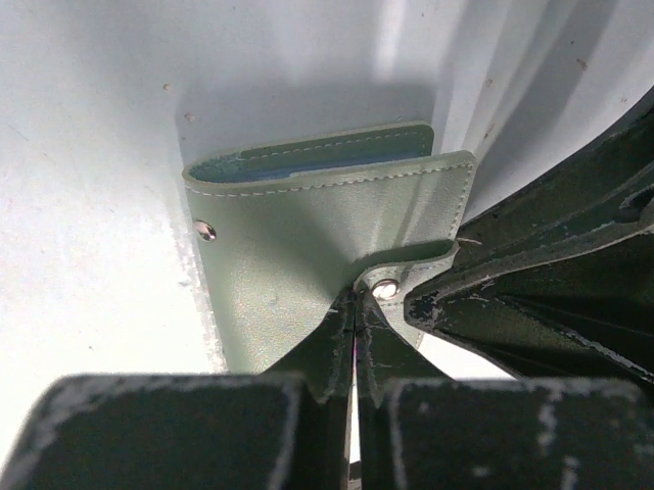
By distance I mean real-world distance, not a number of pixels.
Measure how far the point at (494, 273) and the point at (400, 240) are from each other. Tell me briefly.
It comes to 3.2 cm.
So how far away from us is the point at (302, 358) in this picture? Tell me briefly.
8.9 cm from the camera.
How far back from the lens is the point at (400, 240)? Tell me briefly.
About 13.8 cm from the camera.
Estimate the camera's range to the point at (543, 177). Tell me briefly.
About 13.3 cm from the camera.
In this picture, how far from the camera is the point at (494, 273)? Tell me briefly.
Its depth is about 11.7 cm.
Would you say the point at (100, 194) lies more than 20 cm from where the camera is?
no
